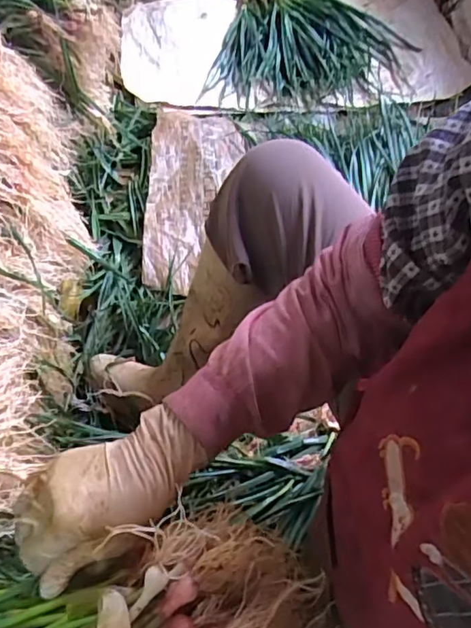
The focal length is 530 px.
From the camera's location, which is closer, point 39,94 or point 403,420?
point 403,420

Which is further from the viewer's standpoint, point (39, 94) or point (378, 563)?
point (39, 94)

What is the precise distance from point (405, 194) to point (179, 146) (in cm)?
76.8

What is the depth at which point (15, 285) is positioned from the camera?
63.0 cm

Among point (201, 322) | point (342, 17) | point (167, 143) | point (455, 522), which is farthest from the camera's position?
point (342, 17)

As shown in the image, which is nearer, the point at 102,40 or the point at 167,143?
the point at 102,40

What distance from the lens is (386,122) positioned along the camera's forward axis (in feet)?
3.617

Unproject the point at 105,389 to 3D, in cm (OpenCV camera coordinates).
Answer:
(-19.1, 10.9, 76.9)

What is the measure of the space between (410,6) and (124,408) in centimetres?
137.5

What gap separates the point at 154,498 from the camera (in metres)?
0.356

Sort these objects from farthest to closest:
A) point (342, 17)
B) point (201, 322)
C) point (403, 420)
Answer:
1. point (342, 17)
2. point (201, 322)
3. point (403, 420)

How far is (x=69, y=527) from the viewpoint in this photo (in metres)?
0.330

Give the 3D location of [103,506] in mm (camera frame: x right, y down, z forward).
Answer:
(-85, 123, 341)

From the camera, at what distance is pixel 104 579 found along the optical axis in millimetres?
370

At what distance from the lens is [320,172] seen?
0.545m

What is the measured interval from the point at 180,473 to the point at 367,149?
0.856 meters

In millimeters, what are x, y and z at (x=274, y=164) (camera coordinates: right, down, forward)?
(39, -153, 543)

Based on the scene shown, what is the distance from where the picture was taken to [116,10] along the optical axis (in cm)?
155.4

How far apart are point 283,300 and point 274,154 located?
20.7 cm

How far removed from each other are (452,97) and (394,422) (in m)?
1.212

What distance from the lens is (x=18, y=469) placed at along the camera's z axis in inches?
19.63

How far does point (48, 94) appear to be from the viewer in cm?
80.1

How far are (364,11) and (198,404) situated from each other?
1.485m
